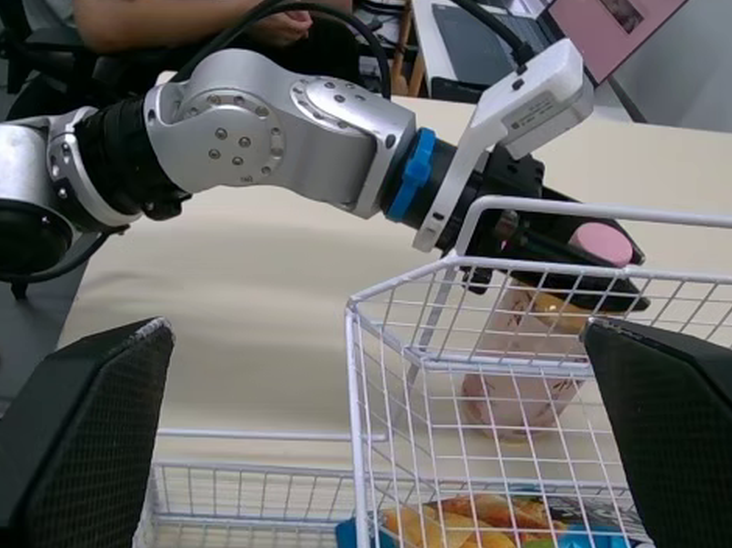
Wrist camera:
What's the camera's distance to the spot at pixel [38, 419]?
Estimated at 6.3 centimetres.
depth from camera for the spot at pixel [362, 547]
Somewhere near 15.5 centimetres.
How far is the spot at pixel [302, 497] from where the picture was taken?
It's about 34.1 centimetres away.
How far does the spot at pixel [489, 100] sit from the spot at pixel [645, 486]?
Just about 22.5 centimetres.
